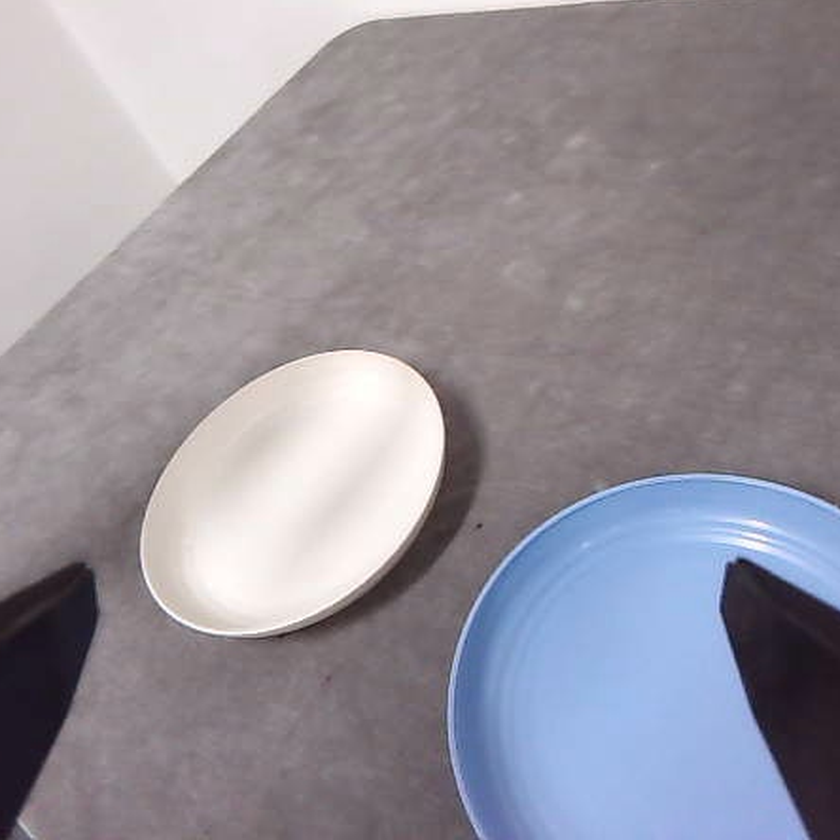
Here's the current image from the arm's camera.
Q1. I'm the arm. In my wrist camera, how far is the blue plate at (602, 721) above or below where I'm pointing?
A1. 0.190 m down relative to the gripper axis.

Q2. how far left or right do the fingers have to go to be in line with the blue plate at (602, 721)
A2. It comes to 0.081 m to the right.

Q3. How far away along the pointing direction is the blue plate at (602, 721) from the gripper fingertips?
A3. Roughly 0.179 m.

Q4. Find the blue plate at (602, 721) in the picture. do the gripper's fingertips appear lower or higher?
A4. In the picture, the gripper's fingertips appear higher than the blue plate at (602, 721).

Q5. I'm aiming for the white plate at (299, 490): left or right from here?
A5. Left, judging by the image.

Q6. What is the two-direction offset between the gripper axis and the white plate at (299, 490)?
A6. You'd move 0.067 m to the left and 0.179 m down.

